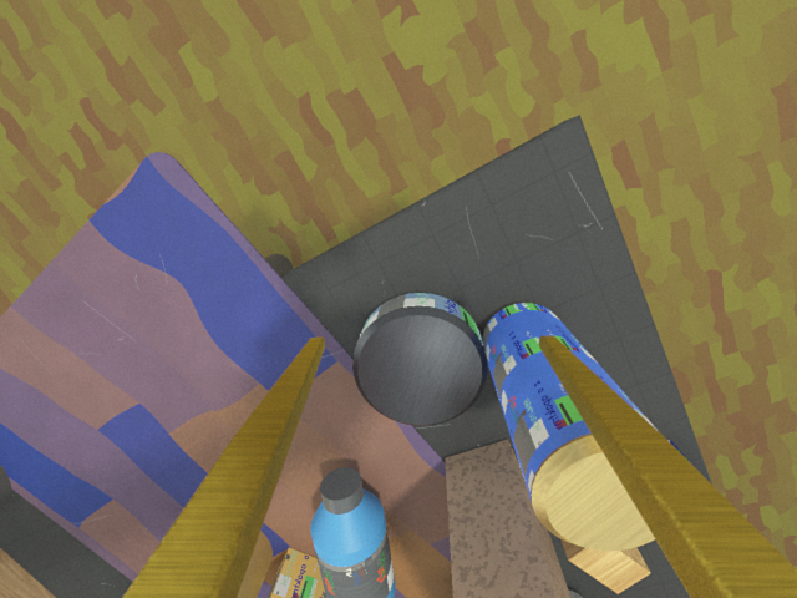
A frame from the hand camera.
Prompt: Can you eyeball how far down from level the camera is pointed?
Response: 70 degrees

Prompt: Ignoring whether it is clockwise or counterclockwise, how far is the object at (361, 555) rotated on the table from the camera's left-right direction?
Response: 84 degrees

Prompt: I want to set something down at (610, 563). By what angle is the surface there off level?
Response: 0 degrees

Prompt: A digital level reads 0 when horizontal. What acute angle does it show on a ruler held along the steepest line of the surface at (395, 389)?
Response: 0 degrees

